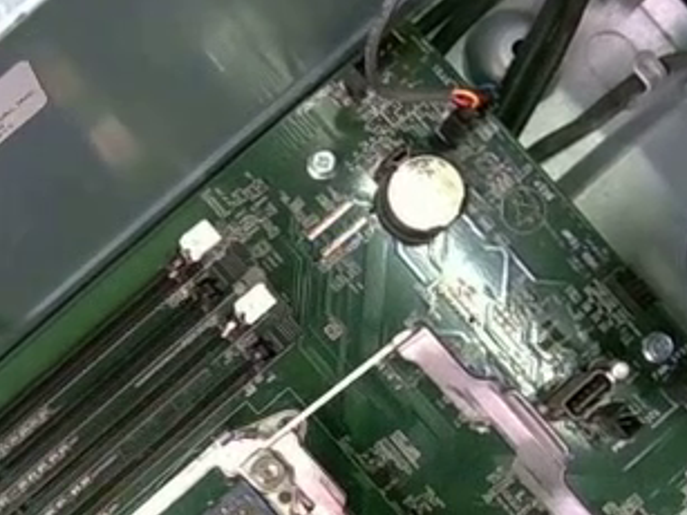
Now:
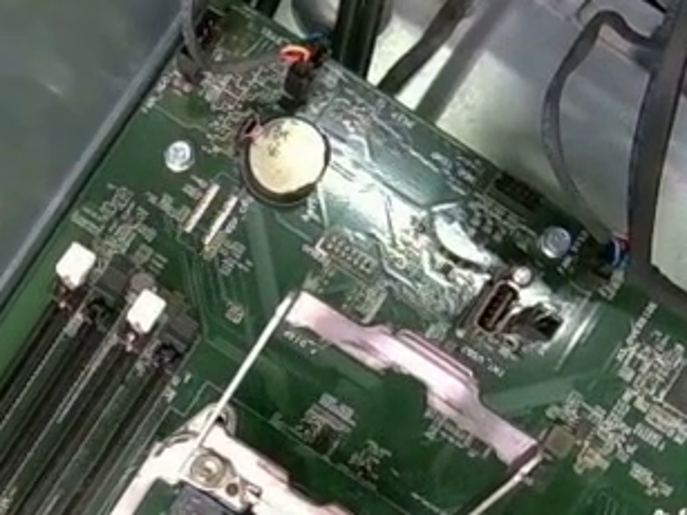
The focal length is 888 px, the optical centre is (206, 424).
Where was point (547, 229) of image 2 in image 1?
[652, 333]
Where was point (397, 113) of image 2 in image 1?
[540, 182]
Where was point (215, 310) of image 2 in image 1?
[316, 321]
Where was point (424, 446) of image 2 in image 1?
[477, 507]
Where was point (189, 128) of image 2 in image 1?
[338, 141]
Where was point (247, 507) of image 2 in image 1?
out of view
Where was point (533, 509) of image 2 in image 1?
out of view
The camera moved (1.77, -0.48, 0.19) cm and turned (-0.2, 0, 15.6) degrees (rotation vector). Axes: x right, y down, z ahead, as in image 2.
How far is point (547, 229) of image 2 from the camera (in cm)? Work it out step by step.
In image 1: (652, 333)
Lens distortion: small
Without the rotation = (652, 333) rotated by (0.2, 0, -15.6) degrees = (611, 213)
Shift in x = 611 − 547 = 64 px
Pixels from centre = 611 − 206 = 405 px
Depth = (focal length × move right − pixels from centre × move ahead) / shift = (888 × 1.77 − 405 × 0.19) / 64 = (1571.76 − 76.95) / 64 = 1494.81 / 64 = 23.4 cm
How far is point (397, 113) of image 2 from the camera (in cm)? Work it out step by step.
In image 1: (540, 182)
Lens distortion: small
Without the rotation = (540, 182) rotated by (0.2, 0, -15.6) degrees = (462, 98)
Shift in x = 462 − 397 = 65 px
Pixels from centre = 462 − 206 = 256 px
Depth = (focal length × move right − pixels from centre × move ahead) / shift = (888 × 1.77 − 256 × 0.19) / 65 = (1571.76 − 48.64) / 65 = 1523.12 / 65 = 23.4 cm
